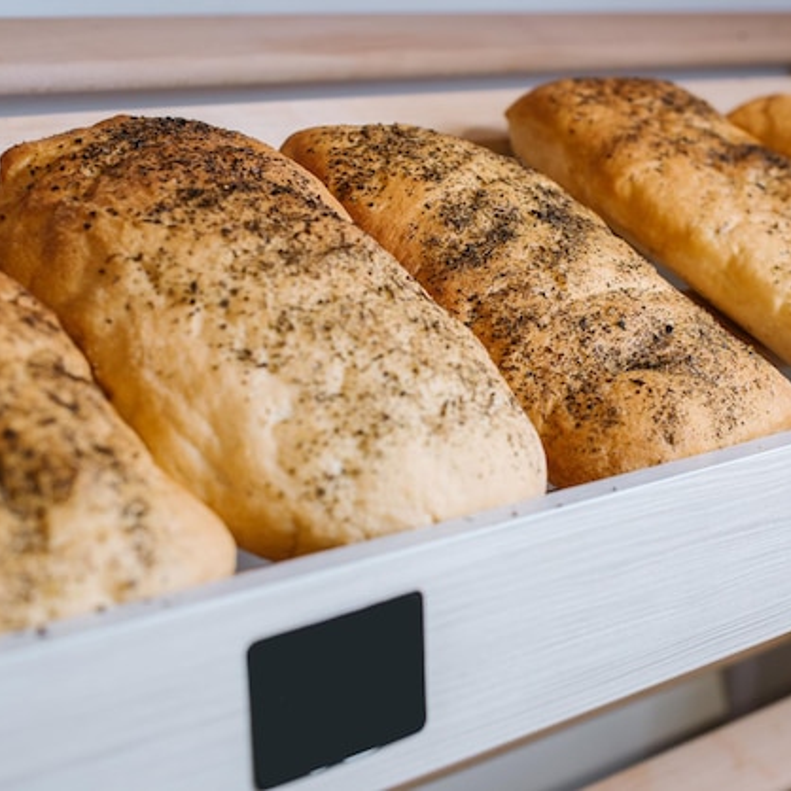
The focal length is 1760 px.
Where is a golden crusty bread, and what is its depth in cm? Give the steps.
Position in the image: (260, 333)
Edges: (10, 152), (504, 504)
Size in the image = sqrt((504 - 10)**2 + (504 - 152)**2) = 607 px
Physical size ~ 20.0 cm
Distance = focal length * physical size / size in the image = 1760 * 20.0 / 607 = 58.0 cm
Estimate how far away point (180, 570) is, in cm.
52.4
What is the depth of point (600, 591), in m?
0.58
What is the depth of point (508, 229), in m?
0.69
